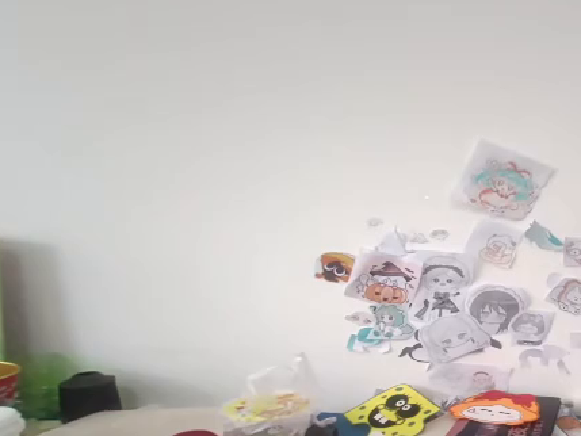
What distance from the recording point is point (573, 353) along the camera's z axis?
1.996 feet

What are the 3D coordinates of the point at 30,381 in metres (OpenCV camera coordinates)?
(-0.381, 0.354, 0.897)

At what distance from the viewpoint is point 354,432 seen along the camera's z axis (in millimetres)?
635

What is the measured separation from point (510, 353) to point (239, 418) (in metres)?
0.421

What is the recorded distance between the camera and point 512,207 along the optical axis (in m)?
0.653

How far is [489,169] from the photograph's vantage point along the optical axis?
2.204 feet

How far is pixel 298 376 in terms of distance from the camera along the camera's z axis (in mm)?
561

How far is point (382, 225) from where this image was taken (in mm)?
717

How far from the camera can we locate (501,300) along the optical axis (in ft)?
2.147

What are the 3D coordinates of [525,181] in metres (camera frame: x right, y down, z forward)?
(0.339, -0.099, 0.651)

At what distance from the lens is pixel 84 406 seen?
0.827m

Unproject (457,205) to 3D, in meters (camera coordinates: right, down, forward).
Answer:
(0.235, -0.042, 0.677)

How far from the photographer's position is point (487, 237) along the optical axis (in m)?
0.668
